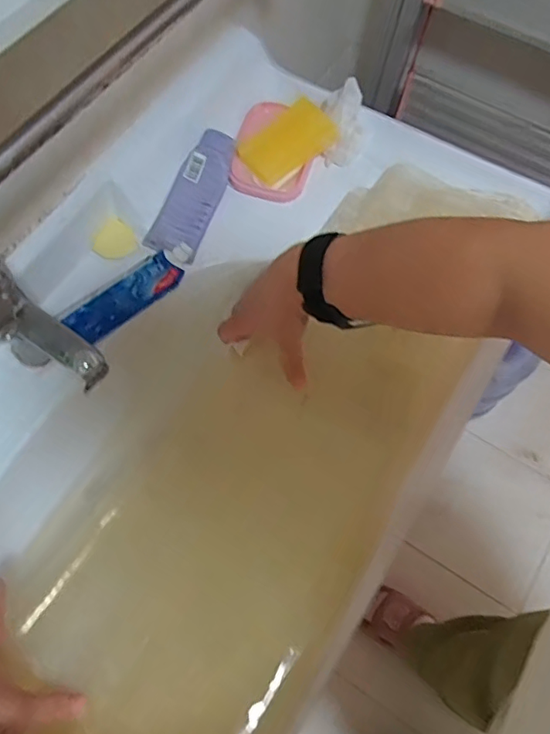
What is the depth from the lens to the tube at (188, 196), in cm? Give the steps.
Edges: (222, 132), (168, 251)
Physical span parallel to the image plane: about 15.3 cm
Span in pixels = sqrt((222 - 168)^2 + (251 - 132)^2) = 131 px
Focal length: about 540 px
Depth = focal length * physical span / span in pixels = 540 * 15.3 / 131 = 63.1 cm
